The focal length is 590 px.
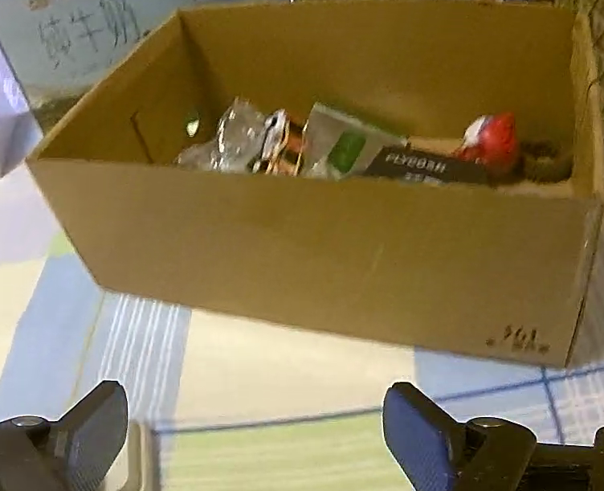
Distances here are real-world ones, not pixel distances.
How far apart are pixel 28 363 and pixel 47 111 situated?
264 millimetres

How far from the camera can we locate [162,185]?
31.6 cm

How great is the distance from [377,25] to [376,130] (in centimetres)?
8.8

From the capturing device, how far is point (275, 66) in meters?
0.49

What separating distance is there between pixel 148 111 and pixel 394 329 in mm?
257

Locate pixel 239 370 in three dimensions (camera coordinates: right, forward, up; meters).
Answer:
(-0.038, 0.366, -0.077)

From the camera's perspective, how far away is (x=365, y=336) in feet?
1.17

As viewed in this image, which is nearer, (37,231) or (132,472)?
(132,472)

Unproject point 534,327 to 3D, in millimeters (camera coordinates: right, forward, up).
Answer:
(124, 301, -43)

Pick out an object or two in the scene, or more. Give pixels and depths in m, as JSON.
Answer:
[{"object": "green pouch", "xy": [346, 153], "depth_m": 0.432}]

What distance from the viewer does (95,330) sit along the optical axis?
41.0 cm

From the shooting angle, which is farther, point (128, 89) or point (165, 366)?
point (128, 89)

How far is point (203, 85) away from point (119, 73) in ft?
0.38

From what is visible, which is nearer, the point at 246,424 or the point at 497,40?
the point at 246,424

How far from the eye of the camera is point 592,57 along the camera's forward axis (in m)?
0.32

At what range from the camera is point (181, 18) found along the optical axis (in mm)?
478

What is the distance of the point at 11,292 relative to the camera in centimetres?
45.5

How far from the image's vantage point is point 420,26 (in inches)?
16.47
